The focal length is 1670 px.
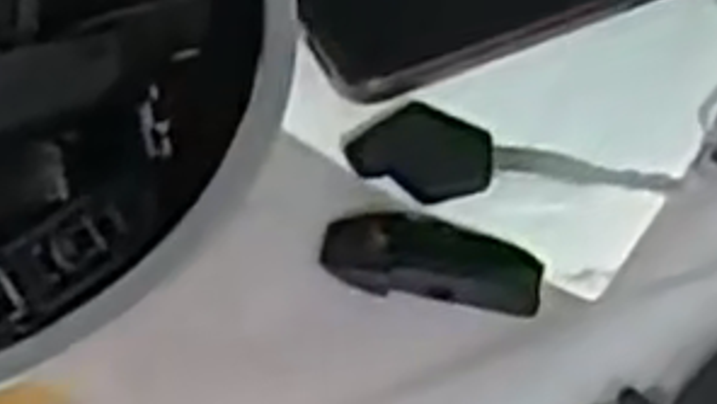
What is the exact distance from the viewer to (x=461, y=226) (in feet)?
1.35

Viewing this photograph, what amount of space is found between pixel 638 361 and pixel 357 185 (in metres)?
0.08

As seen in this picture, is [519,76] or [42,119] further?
[519,76]

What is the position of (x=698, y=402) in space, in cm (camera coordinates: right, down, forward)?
(7.8, 4.6, 38.4)

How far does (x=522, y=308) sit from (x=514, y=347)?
0.01 meters

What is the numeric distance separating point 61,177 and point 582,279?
0.432 ft

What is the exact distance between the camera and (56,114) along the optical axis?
344 mm

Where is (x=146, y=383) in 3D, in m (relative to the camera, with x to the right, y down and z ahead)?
(-0.048, 0.041, 0.388)

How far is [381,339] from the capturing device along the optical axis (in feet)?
1.29

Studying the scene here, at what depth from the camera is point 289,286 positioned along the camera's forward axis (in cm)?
40.2

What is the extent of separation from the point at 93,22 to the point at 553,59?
0.14 m

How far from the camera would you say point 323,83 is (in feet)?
1.40

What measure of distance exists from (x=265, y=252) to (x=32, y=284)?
73mm

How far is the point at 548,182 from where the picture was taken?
422 millimetres

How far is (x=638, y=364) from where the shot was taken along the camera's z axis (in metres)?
0.39

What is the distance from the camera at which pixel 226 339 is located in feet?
1.29

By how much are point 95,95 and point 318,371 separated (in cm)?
8.5

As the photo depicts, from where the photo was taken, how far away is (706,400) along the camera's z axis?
0.39m

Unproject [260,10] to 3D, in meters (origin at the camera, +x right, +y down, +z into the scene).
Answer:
(-0.022, -0.043, 0.378)
